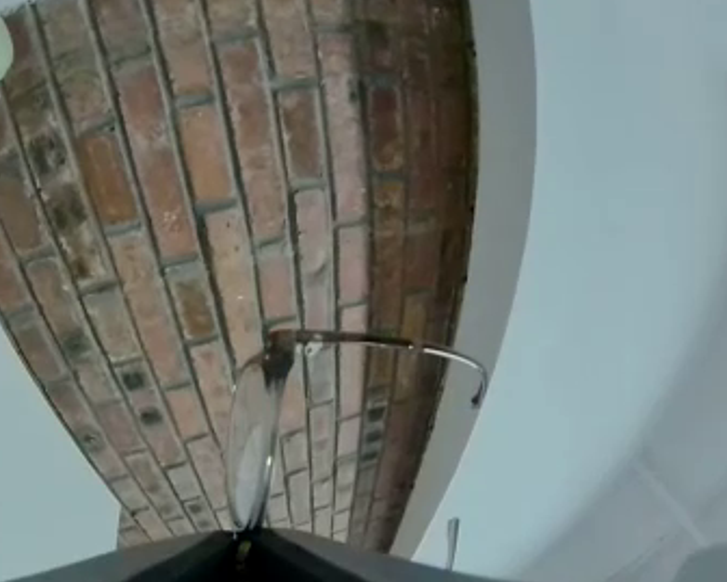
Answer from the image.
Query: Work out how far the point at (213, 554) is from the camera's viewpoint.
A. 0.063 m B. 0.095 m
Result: A. 0.063 m
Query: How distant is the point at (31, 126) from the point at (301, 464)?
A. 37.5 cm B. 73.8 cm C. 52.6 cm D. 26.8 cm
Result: B. 73.8 cm
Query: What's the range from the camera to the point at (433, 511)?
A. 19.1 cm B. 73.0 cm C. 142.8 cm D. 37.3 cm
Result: B. 73.0 cm
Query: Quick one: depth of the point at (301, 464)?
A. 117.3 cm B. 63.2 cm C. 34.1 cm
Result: B. 63.2 cm
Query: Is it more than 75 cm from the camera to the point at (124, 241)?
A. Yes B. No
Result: B. No
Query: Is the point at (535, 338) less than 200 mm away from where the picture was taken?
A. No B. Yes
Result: A. No
